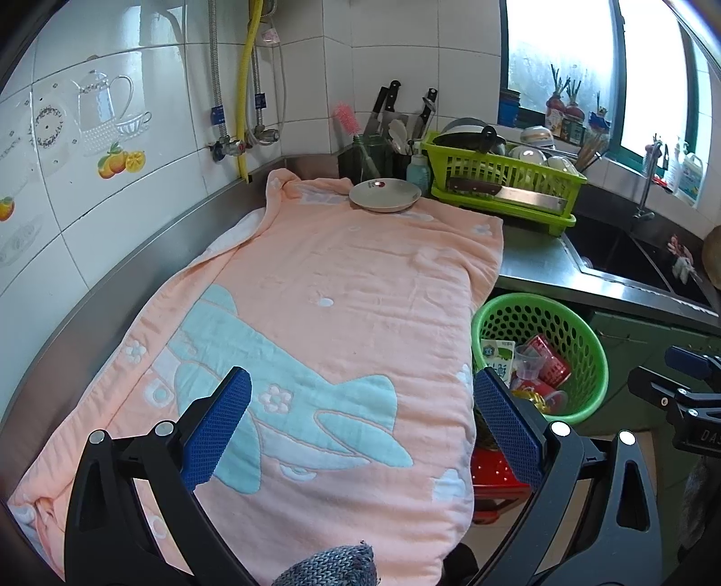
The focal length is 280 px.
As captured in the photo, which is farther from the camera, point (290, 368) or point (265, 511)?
point (290, 368)

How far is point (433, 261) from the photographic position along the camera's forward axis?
486 mm

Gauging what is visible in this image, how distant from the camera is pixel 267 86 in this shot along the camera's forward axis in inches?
22.37

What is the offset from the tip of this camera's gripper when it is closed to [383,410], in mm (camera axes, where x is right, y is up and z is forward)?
(23, -94, 152)

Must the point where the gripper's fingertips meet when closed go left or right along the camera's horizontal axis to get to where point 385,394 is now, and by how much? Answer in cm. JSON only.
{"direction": "right", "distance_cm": 2.5}

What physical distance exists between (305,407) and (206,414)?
9.07 inches

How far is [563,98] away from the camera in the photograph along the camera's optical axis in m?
0.58

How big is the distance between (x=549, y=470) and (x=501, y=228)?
57.7 centimetres

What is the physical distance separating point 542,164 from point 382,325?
57.9 cm

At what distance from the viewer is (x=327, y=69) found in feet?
1.82

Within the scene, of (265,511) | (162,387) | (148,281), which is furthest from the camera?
(148,281)

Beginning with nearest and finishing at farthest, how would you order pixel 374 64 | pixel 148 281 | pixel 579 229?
pixel 148 281, pixel 374 64, pixel 579 229

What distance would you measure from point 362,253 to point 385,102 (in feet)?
1.98

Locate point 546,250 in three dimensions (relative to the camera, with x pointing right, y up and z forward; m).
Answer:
(0.428, 0.095, 0.541)

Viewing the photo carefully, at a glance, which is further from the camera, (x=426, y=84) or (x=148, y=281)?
(x=426, y=84)

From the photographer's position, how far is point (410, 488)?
21.3 centimetres

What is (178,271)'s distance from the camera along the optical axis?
0.44 metres

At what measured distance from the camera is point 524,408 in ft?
0.25

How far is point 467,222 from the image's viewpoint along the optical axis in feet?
1.91

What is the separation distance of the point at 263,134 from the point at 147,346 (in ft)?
1.74

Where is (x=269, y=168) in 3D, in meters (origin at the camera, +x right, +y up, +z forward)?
(-0.252, 0.332, 0.668)

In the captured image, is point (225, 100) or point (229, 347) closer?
point (229, 347)

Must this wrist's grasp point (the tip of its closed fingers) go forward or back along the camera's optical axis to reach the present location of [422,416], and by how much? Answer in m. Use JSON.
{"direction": "forward", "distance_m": 0.144}

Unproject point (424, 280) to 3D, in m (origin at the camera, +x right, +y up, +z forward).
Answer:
(0.101, 0.018, 0.448)

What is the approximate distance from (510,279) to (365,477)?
42.2 centimetres

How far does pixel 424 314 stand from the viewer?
0.39 meters

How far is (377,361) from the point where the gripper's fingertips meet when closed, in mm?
209
